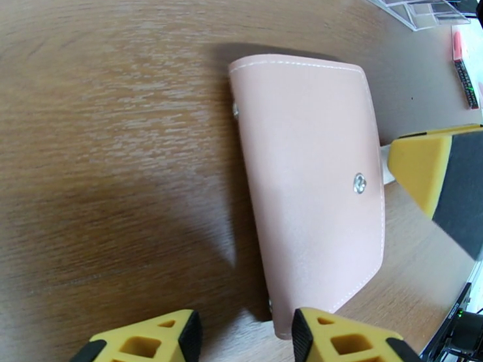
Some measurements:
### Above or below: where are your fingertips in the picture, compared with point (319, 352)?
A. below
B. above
B.

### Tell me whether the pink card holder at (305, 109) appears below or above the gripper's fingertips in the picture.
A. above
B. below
A.

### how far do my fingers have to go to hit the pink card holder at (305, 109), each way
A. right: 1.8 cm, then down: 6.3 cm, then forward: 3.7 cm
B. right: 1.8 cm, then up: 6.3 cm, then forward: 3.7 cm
B.

